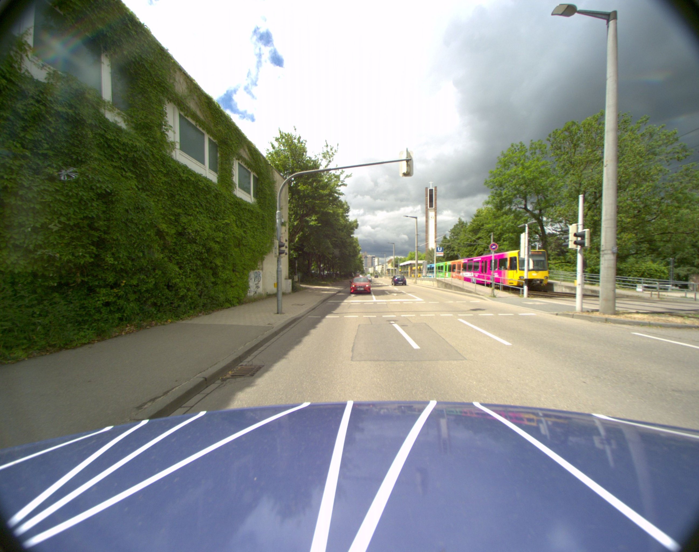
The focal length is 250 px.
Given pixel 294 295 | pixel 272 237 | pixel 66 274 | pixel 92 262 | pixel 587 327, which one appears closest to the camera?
pixel 66 274

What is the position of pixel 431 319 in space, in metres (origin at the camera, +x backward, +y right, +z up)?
(-8.98, 2.94, -1.49)

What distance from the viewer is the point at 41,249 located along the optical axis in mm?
4461

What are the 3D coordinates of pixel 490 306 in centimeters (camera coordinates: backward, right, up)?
(-1184, 674, -133)

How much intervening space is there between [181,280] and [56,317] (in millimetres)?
3280

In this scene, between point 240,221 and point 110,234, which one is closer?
point 110,234

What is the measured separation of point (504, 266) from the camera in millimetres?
22111

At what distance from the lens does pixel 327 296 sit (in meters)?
17.9

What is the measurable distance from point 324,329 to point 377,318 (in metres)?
2.49

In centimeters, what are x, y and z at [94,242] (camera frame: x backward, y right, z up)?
(-524, -548, 78)

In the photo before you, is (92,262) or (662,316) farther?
(662,316)

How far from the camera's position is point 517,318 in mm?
8725

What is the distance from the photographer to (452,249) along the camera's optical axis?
49.7 metres

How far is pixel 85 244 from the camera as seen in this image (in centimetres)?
519

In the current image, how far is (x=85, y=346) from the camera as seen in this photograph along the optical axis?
194 inches

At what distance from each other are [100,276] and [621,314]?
50.5 feet

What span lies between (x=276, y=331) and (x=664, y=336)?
9.98 metres

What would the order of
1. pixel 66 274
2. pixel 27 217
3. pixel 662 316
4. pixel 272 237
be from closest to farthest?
pixel 27 217, pixel 66 274, pixel 662 316, pixel 272 237

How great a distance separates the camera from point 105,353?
15.8 feet

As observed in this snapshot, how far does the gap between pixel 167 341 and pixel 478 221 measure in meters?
44.6

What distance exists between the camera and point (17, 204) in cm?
420

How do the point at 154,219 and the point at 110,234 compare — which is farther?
the point at 154,219

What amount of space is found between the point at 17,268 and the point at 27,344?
1330mm
